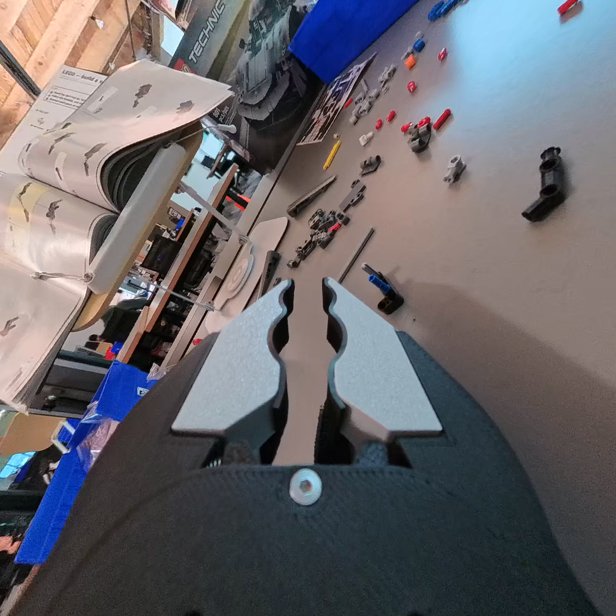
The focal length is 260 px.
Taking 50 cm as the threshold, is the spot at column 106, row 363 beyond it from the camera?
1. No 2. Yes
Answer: 2
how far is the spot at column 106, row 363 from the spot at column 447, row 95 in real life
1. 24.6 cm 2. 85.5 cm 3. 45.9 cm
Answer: 2
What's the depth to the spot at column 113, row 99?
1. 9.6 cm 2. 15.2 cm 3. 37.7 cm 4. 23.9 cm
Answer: 3
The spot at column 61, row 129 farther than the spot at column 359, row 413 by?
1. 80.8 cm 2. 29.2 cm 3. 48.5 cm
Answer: 2
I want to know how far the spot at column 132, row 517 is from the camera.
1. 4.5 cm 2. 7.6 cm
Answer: 1
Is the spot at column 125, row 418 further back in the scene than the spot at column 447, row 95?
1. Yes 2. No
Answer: 2
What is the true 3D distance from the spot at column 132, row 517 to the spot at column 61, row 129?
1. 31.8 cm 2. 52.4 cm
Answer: 2
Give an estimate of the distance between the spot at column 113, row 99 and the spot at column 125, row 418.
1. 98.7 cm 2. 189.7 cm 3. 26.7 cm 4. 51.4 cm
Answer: 4
